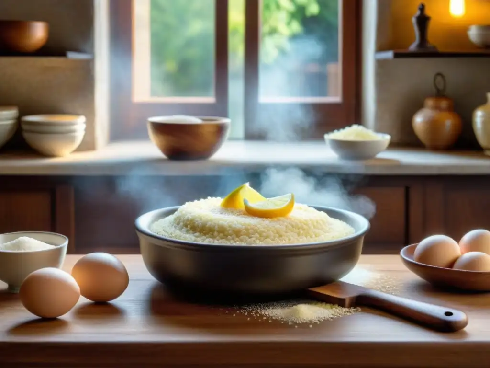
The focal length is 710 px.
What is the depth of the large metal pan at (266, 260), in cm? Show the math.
Edge pixels: (139, 247), (363, 246)
Real span ≈ 37.3 cm
Apparent span = √((363 − 139)² + (247 − 246)²) = 224 px
Depth = focal length × real span ÷ apparent span = 710 × 37.3 ÷ 224 = 118.2 cm
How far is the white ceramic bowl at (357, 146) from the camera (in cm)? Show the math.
Edge pixels: (326, 143), (390, 137)
Real span ≈ 25.0 cm
Apparent span = √((390 − 326)² + (143 − 137)²) = 64 px
Depth = focal length × real span ÷ apparent span = 710 × 25.0 ÷ 64 = 277.3 cm
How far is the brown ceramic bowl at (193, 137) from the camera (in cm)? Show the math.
Edge pixels: (148, 133), (229, 133)
Real span ≈ 31.1 cm
Apparent span = 229 − 148 = 81 px
Depth = focal length × real span ÷ apparent span = 710 × 31.1 ÷ 81 = 272.6 cm
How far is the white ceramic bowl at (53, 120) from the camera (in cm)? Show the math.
Edge pixels: (21, 119), (86, 119)
Real span ≈ 26.5 cm
Apparent span = 86 − 21 = 65 px
Depth = focal length × real span ÷ apparent span = 710 × 26.5 ÷ 65 = 289.5 cm
